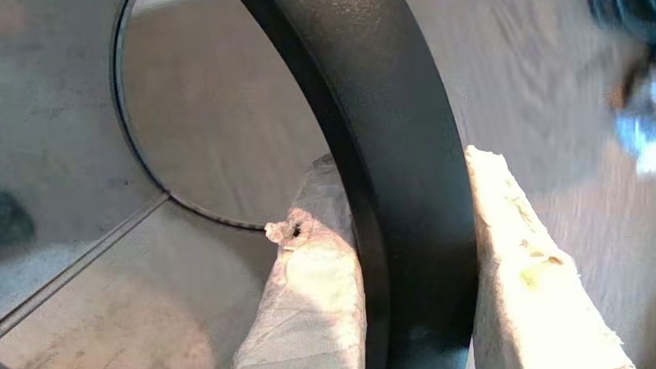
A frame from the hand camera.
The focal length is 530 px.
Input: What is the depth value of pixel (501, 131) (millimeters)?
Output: 894 mm
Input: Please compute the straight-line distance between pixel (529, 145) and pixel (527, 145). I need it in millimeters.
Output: 4 mm
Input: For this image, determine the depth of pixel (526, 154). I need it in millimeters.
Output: 880 mm
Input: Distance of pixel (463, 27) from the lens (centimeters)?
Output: 87.1 cm
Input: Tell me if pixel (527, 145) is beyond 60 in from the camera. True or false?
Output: false
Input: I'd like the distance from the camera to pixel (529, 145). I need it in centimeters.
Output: 88.0 cm
